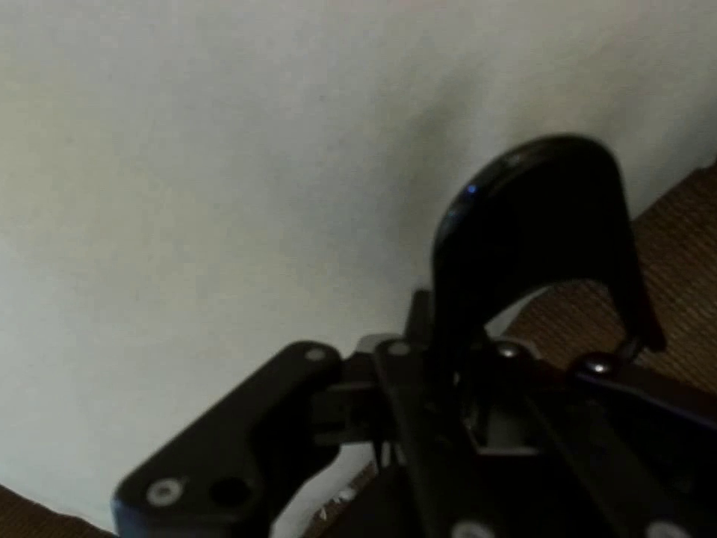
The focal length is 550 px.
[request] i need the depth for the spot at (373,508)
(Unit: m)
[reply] Roughly 0.084 m
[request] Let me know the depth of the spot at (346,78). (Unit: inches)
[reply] Roughly 5.1 in
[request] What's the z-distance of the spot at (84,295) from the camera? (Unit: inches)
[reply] Roughly 6.4 in
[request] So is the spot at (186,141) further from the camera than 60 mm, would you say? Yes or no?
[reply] Yes
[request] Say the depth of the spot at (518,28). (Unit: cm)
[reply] Roughly 12.8 cm
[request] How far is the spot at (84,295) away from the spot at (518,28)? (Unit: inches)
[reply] Roughly 5.5 in
